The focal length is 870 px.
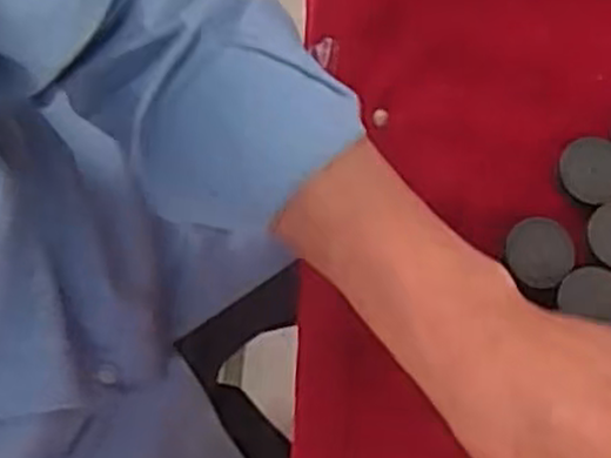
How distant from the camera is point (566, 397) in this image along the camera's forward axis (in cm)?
28.5

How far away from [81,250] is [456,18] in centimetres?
23.3

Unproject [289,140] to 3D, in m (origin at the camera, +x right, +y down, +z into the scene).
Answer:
(-0.006, -0.036, 0.347)

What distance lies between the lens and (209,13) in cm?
36.3

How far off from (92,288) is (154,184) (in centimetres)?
11.7

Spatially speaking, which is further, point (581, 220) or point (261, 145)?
point (581, 220)

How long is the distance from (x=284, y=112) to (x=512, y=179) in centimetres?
12.8

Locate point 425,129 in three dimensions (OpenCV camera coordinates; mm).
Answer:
(61, -50, 428)

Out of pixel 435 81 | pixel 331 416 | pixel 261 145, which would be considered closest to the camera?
pixel 261 145

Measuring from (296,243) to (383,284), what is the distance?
0.048 meters

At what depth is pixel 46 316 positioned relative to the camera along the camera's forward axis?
1.520ft

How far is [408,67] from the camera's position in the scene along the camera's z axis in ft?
1.432

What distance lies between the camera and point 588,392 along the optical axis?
0.283 meters

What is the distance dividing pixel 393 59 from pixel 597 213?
129 millimetres

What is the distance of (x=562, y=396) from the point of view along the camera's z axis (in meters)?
0.286

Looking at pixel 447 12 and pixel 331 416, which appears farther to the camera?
pixel 447 12

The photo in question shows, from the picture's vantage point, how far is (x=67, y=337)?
1.546 ft

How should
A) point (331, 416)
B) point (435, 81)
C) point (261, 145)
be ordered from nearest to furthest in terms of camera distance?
point (261, 145) → point (331, 416) → point (435, 81)

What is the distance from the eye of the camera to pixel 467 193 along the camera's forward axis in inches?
16.27

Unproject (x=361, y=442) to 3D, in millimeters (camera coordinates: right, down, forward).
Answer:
(25, 92, 381)

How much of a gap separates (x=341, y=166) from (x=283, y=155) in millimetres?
24

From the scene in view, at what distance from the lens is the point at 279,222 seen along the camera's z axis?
355 mm

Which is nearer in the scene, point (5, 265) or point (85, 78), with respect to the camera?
point (85, 78)
